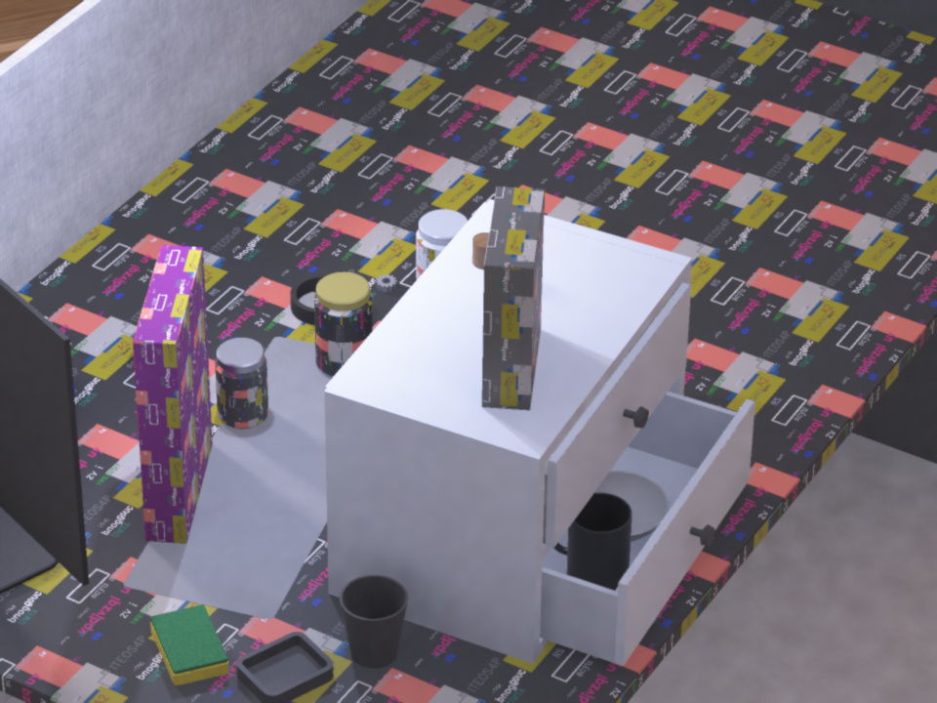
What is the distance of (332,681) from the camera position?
4119 millimetres

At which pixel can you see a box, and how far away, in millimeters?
(512,298), 3923 millimeters

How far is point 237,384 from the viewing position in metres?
4.456

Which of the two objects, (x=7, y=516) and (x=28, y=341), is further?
(x=7, y=516)

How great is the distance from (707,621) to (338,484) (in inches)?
57.60

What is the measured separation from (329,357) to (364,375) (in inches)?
19.93

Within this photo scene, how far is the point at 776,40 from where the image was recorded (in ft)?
17.398

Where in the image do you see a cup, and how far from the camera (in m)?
[374, 619], 4.074 m

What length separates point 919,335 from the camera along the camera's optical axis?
4.693 meters

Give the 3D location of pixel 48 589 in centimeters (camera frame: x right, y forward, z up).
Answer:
(-53.3, 424.9, -30.2)

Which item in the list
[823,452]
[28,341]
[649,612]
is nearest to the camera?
[28,341]

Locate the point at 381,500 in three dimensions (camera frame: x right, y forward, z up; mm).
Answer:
(-107, 4109, -183)

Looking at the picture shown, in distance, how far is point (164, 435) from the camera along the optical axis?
4213mm

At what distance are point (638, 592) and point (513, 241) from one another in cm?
47.5

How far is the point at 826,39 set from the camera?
5.307 meters

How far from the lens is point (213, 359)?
463.1cm

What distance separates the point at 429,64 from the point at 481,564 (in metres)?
1.349

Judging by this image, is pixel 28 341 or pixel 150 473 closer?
pixel 28 341

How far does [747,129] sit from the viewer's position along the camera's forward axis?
200.80 inches
